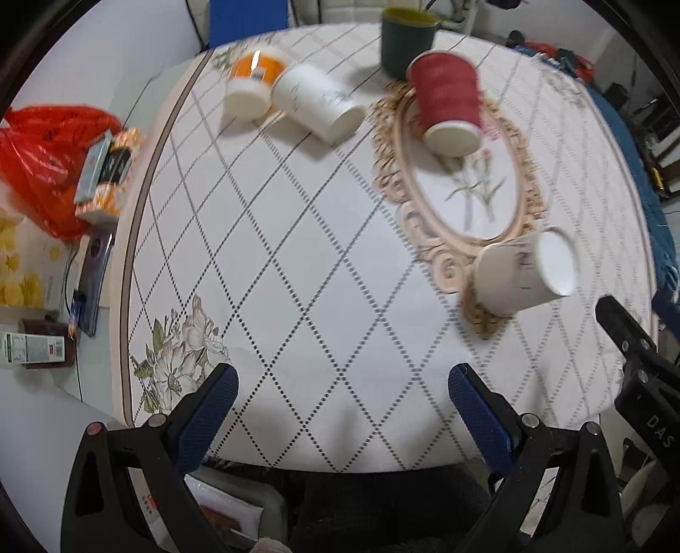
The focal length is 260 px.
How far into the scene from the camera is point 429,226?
9.66 inches

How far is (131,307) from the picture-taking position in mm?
254

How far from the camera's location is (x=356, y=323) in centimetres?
23.7

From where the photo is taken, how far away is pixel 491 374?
222 mm

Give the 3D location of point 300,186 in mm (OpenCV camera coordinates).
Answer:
(-44, -109, 258)

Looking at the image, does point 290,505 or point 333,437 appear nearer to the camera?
point 333,437

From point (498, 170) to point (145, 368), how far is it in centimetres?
49.3

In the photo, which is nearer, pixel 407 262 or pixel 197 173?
pixel 407 262

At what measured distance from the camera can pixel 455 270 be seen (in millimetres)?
238

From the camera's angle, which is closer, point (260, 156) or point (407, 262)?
point (407, 262)

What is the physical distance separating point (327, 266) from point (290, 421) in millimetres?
156

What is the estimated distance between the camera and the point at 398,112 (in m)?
0.266

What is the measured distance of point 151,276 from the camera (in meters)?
0.257

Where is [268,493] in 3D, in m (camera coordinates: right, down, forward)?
(-0.190, 0.527, 0.503)

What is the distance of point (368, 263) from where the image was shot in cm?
24.4

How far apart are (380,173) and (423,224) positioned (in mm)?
71

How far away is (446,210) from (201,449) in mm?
275
